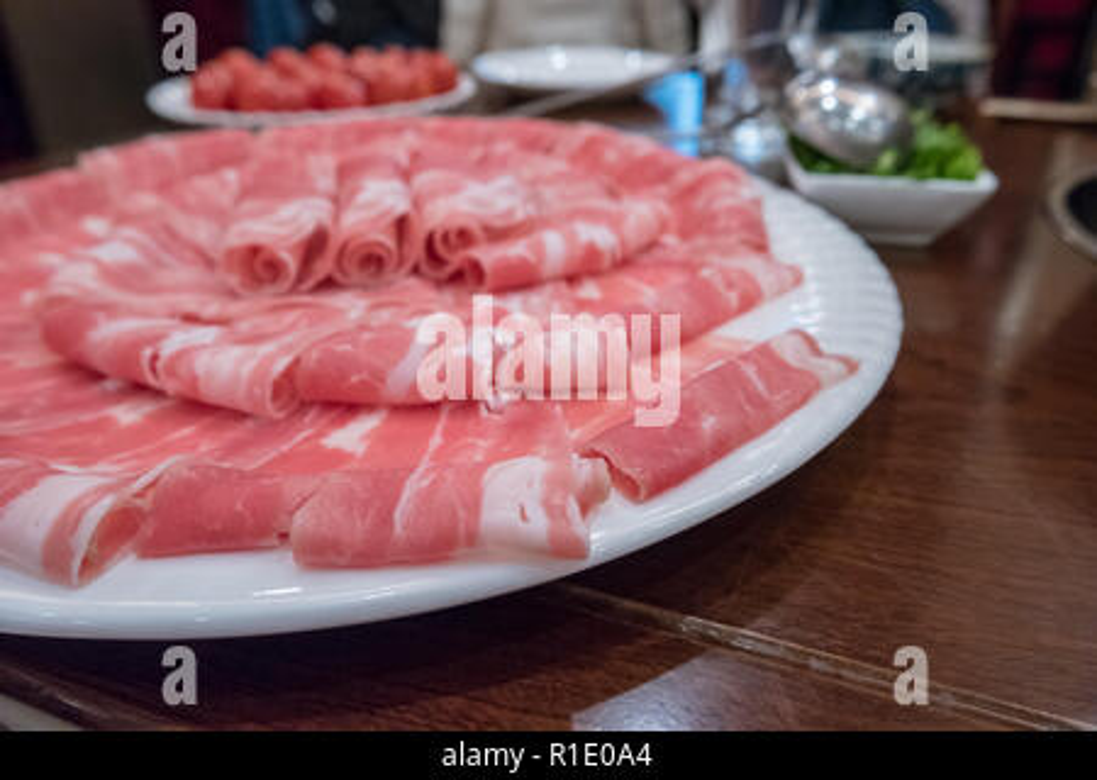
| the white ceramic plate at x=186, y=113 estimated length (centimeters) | 24.7 |
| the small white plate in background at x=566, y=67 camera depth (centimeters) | 81.3 |
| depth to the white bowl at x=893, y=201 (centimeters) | 46.3 |
